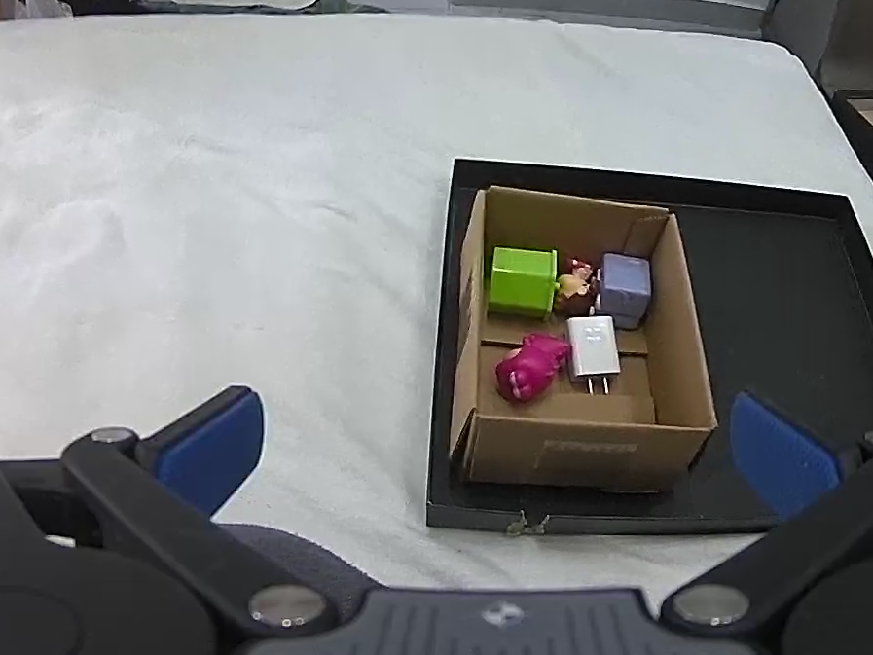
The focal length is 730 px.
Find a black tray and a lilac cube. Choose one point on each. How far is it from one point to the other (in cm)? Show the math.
Black tray: pixel (796, 319), depth ≈ 62.2 cm
Lilac cube: pixel (623, 275), depth ≈ 56.7 cm
Difference in the image plane ≈ 18.0 cm
Depth difference = 62.2 - 56.7 = 5.5 cm
Total distance = √(difference in the image plane² + depth difference²) = √(18.0² + 5.5²) = 18.8 cm
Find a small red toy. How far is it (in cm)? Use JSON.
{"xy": [526, 372], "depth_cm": 50.2}
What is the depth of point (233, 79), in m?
0.79
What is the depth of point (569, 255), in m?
0.59
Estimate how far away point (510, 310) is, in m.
0.57
